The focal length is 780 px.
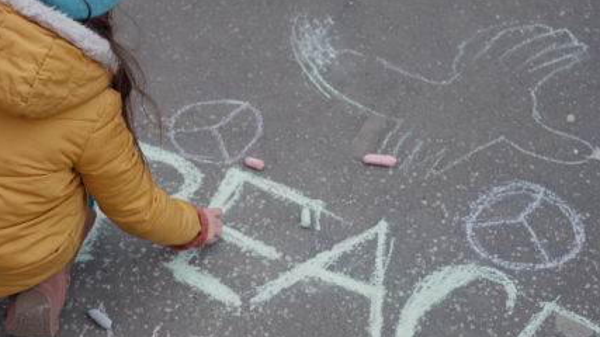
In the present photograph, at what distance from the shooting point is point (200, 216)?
2.43 metres

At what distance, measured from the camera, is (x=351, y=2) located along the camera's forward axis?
327 cm

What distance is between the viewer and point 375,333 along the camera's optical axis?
241 centimetres

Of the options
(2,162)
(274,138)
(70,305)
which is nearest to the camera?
(2,162)

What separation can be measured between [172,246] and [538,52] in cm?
168

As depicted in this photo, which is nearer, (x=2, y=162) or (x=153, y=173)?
(x=2, y=162)

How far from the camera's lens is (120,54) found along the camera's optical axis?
1862 mm

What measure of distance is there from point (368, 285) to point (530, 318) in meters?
0.51

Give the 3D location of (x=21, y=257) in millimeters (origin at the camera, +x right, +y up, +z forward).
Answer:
(-733, -235, 2010)

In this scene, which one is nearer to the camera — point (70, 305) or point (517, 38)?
point (70, 305)

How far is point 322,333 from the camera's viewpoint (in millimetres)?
2401

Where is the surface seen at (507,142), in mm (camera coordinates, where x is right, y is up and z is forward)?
(761, 95, 2899)

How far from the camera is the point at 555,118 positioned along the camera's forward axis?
2.98 metres

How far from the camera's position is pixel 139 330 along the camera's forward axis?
2379mm

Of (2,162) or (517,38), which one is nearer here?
(2,162)

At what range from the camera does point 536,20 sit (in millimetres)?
3268

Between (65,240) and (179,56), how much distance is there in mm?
1148

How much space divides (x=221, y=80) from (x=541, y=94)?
1229 millimetres

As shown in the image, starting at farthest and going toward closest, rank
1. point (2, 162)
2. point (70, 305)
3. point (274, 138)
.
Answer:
point (274, 138), point (70, 305), point (2, 162)

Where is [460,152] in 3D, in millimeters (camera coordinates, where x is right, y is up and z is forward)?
(579, 58, 2857)

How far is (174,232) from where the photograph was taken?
2285mm

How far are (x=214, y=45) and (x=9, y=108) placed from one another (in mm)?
1479

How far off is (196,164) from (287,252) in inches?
18.8
